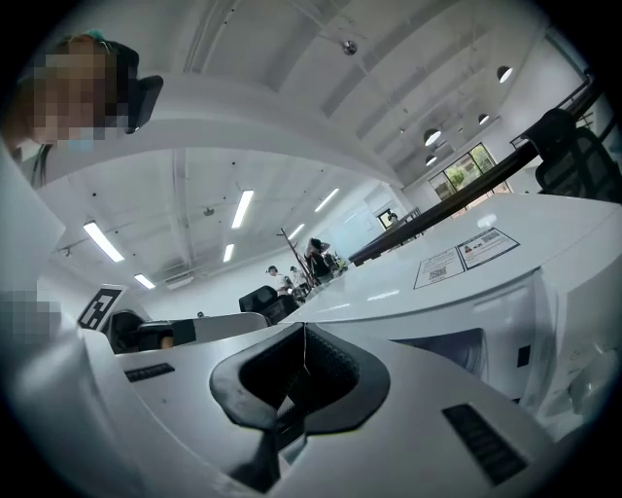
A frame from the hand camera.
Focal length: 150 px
point (312, 331) distance to camera ... 0.3 ft
lens-to-point (259, 168) distance ... 9.5 ft
camera depth of point (314, 218) ... 18.4 ft
3D dist point (352, 124) to point (323, 220) ... 11.0 ft
point (348, 186) or point (231, 146) in front ... Point (231, 146)
point (323, 220) compared to point (352, 124), nearer ... Point (352, 124)
Euclidean point (259, 168)–point (312, 331) ... 11.5 ft
